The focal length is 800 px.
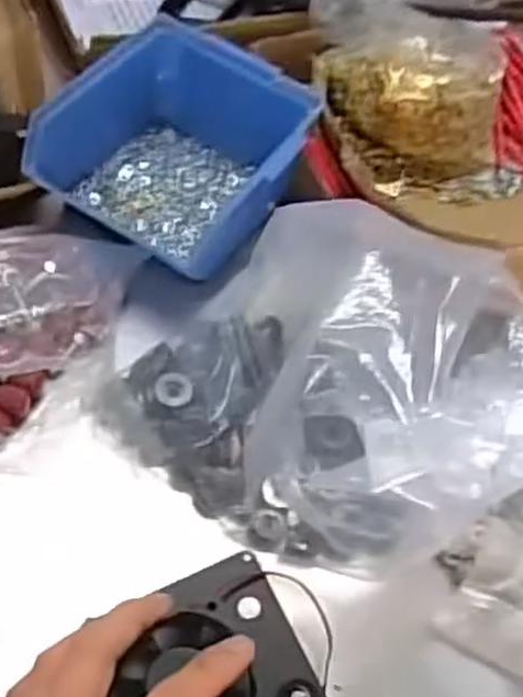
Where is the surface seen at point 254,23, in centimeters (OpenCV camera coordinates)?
(-1.1, -20.1, 58.5)

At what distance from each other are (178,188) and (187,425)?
18.7 centimetres

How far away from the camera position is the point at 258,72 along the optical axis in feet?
1.719

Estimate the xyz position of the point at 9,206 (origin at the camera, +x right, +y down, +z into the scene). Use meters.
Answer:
(-0.157, -0.085, 0.507)

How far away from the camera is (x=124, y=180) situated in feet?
1.754

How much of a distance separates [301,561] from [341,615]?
0.033 m

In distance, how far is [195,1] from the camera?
655 mm

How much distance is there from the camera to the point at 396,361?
30.0 centimetres

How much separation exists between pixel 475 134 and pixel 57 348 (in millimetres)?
293

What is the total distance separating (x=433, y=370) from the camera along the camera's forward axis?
294 mm

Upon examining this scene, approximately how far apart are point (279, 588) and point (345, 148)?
0.980 feet

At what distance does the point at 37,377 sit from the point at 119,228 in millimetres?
122

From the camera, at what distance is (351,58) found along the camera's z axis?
1.843ft

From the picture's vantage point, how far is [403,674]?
1.250 ft

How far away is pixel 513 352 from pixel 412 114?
0.215 meters

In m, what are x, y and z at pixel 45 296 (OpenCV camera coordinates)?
(-0.122, -0.028, 0.454)

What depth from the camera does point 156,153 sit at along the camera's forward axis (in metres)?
0.554

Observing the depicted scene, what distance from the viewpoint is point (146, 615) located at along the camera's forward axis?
320 millimetres
